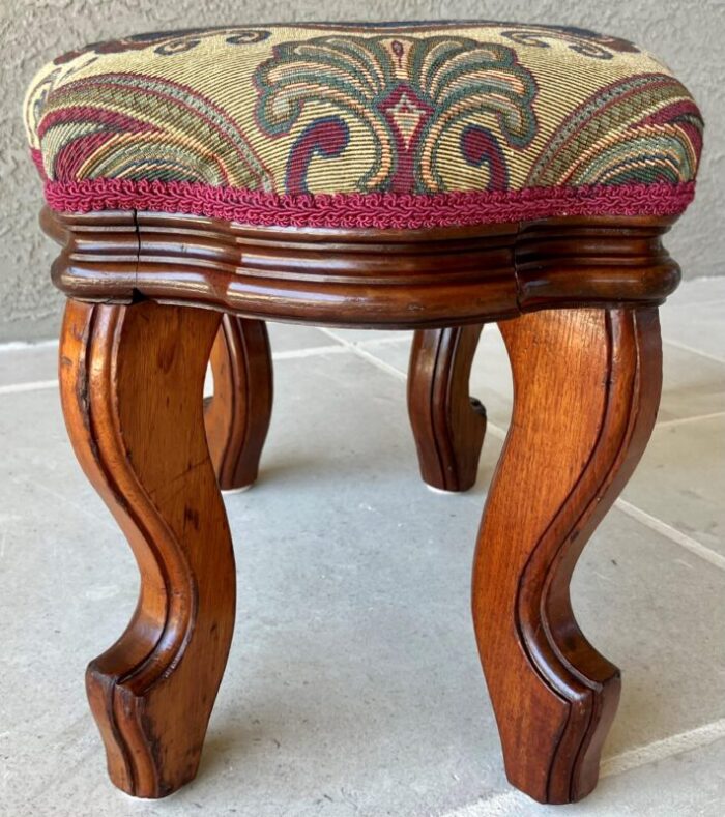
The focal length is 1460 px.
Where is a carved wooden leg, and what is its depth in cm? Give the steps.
Pixel: (160, 528)
Edge pixels: (139, 304), (172, 789)
Size in pixels = √((172 - 139)² + (789 - 304)²) = 486 px
Actual size ≈ 26.0 cm
Distance from the camera = focal length · actual size / size in pixels = 1460 · 26.0 / 486 = 78.1 cm
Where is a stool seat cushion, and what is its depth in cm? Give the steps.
Pixel: (367, 125)
Edge pixels: (30, 125), (698, 125)
Size in pixels = 698 - 30 = 668 px
Actual size ≈ 31.2 cm
Distance from the camera = focal length · actual size / size in pixels = 1460 · 31.2 / 668 = 68.2 cm
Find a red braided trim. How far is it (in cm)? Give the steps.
Pixel: (367, 205)
Edge pixels: (46, 195), (688, 200)
Size in pixels = √((688 - 46)² + (200 - 195)²) = 642 px
Actual size ≈ 30.0 cm
Distance from the camera = focal length · actual size / size in pixels = 1460 · 30.0 / 642 = 68.2 cm
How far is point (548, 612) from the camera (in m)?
0.798
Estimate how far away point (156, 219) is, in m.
0.702
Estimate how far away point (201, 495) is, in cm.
79.8
